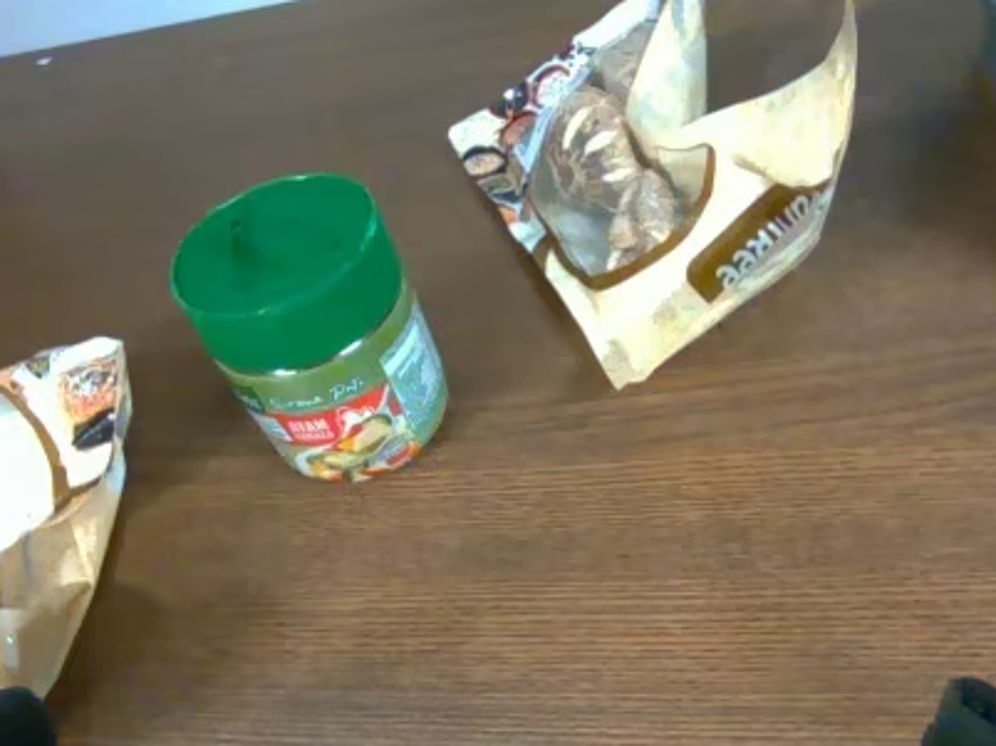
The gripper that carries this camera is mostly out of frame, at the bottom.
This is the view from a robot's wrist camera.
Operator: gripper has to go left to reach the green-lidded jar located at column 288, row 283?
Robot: yes
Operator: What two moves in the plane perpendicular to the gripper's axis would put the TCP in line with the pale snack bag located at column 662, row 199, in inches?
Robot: right by 2.0 in; up by 1.0 in
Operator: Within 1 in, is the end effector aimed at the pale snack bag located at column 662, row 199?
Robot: no
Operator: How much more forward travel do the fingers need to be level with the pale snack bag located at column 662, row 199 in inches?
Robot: 9.2 in
